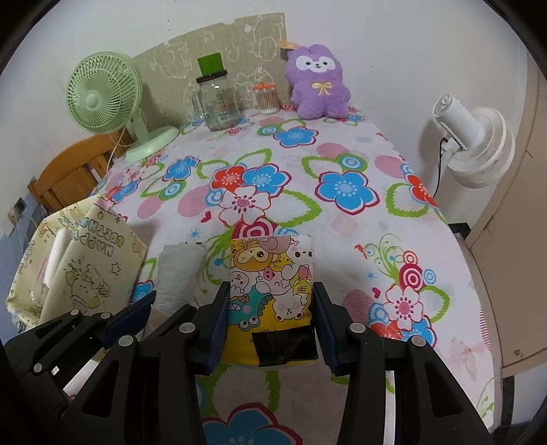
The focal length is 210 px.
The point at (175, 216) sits 26 centimetres from the camera.
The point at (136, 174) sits 39 centimetres from the camera.
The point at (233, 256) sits 12 centimetres from the camera.
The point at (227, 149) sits 36 centimetres from the camera.
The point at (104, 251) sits 16 centimetres from the camera.
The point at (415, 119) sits 49 centimetres from the camera.
